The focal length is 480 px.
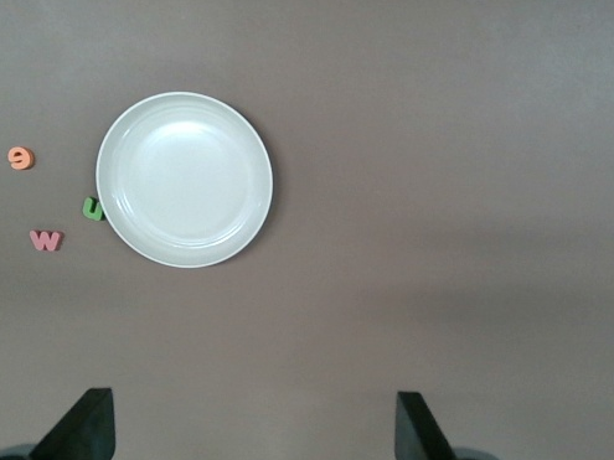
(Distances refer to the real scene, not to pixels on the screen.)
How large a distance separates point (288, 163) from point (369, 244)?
0.136 meters

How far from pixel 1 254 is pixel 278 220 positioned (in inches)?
13.59

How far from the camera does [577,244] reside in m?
0.579

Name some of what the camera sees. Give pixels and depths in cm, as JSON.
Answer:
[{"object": "beige plate", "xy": [185, 179], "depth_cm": 55.4}]

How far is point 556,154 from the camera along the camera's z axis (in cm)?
55.5

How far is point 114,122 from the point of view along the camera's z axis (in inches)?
20.26

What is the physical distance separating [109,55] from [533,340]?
1.995 ft

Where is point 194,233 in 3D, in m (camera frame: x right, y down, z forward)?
(-0.135, 0.004, 0.569)

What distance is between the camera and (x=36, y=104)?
535mm

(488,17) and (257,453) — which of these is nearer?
(488,17)

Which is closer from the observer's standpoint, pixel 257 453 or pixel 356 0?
pixel 356 0

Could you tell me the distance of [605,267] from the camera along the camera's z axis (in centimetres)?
58.5

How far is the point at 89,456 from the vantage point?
13.0 cm

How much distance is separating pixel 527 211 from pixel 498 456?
0.332 metres

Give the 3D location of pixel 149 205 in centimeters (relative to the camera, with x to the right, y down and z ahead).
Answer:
(-18.6, -2.9, 56.0)

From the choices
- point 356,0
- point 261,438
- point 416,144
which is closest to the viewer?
point 356,0

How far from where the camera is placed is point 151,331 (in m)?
0.601

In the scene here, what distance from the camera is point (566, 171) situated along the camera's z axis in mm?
559
